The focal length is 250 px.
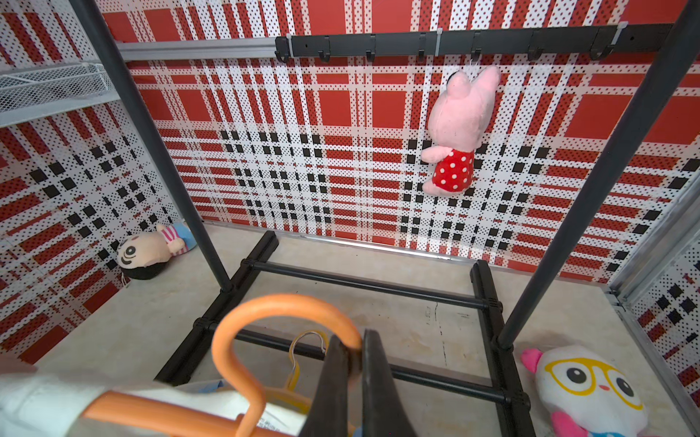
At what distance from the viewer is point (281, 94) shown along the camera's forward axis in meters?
0.541

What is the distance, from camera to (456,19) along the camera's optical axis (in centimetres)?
39.5

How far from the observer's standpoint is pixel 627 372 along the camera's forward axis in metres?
0.421

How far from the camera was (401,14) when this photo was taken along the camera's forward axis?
0.408 m

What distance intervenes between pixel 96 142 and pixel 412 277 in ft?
2.637

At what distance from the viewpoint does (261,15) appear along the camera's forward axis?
45.9cm

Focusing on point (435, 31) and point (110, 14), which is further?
point (110, 14)

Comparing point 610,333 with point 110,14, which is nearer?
point 610,333

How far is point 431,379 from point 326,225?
0.464 meters

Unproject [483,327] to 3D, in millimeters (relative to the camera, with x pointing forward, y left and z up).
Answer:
(484, -259, -208)

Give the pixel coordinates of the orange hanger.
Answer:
[283,302]

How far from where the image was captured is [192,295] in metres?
0.586

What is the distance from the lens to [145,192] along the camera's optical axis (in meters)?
0.685

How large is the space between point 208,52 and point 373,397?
629mm

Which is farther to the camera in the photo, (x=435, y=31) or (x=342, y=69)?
(x=342, y=69)

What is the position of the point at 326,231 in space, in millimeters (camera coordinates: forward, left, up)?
(764, 82, -47)

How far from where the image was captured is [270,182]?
0.699 metres

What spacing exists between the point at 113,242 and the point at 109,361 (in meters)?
0.284
